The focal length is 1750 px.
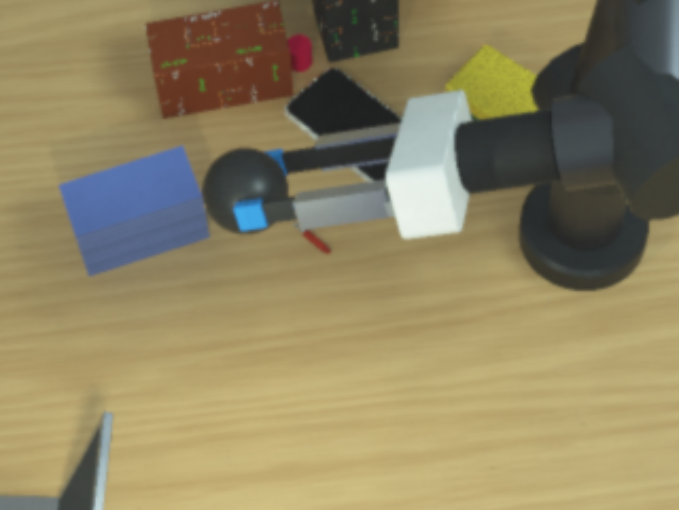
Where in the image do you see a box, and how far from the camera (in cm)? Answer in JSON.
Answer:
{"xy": [219, 58], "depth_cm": 164.2}

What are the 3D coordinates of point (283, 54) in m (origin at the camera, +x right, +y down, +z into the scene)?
(-0.053, -0.188, 1.646)

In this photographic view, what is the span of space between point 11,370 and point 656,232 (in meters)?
0.60

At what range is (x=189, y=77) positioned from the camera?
1649 mm

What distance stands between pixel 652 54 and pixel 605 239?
35.5 centimetres

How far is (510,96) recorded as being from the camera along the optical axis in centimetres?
166.8

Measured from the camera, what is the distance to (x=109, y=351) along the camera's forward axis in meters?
1.57

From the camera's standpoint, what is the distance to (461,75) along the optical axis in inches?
66.24

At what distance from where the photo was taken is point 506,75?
5.514 feet

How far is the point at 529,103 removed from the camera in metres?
1.66

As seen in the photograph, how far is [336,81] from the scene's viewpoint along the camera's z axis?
170.5 cm

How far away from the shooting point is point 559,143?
4.069 feet

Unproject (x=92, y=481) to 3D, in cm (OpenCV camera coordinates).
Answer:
(-18.9, 17.3, 132.4)
